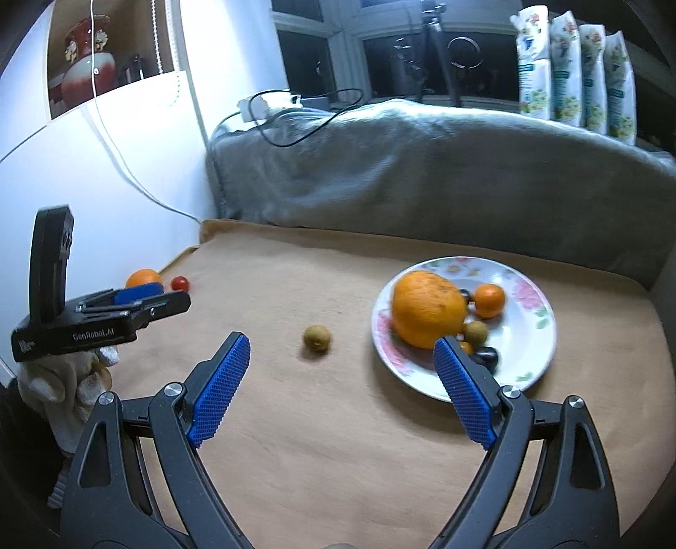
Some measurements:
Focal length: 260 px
**Question:** Were the wrist camera rolled upside down about its lens axis, would the kiwi show up to the left or right of the large orange at [427, 315]?
a) right b) left
**Answer:** a)

**Question:** Suppose a straight sweep across the picture passes the kiwi and then the large orange at [427, 315]. Does it end on the right or left side?
a) right b) left
**Answer:** a)

